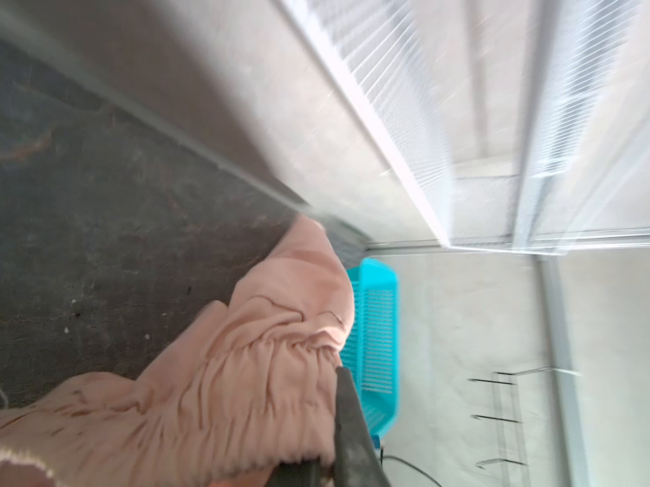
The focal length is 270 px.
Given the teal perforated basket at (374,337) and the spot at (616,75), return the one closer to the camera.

the spot at (616,75)

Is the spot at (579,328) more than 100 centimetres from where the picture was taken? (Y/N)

N

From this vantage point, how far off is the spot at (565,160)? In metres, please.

0.309 metres

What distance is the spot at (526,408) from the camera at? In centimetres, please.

64.5 centimetres

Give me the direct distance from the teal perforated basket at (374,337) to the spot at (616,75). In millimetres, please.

641 millimetres

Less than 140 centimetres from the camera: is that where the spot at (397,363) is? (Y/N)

Y

